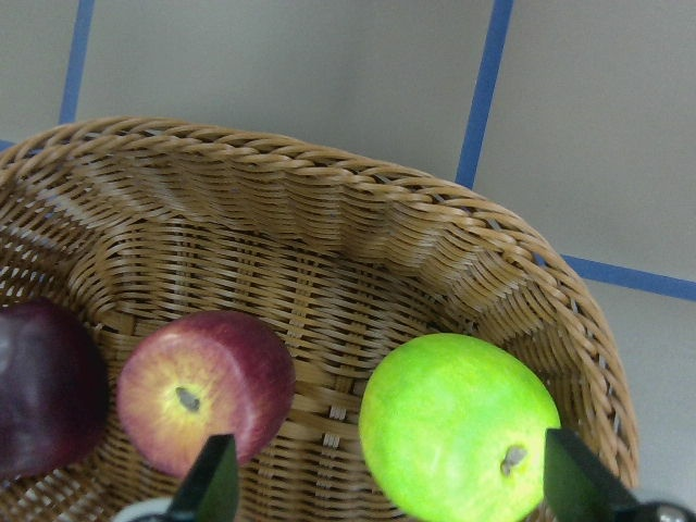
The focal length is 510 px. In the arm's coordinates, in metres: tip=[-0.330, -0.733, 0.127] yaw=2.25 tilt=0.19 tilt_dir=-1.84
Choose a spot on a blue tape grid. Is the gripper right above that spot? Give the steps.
Blue tape grid: at (595, 271)
Going straight down, the gripper lands at: (392, 411)
Error right in the image ≈ 0.104 m
Error up in the image ≈ 0.055 m
Image right, in the arm's axes = (cos(yaw), sin(yaw)) = (cos(2.25), sin(2.25)) = (-0.628, 0.778)
Image up, in the arm's axes = (-sin(yaw), cos(yaw)) = (-0.778, -0.628)
Move = error right · image right + error up · image up = 0.104 · (-0.628, 0.778) + 0.055 · (-0.778, -0.628) = (-0.108, 0.046) m
Target = tip + move = (-0.330, -0.733) + (-0.108, 0.046) = (-0.438, -0.687) m
Distance to move = √((-0.108)² + 0.046²) = 0.117 m
Lined up (within 0.02 m)? 0.117 ≥ 0.02, so no
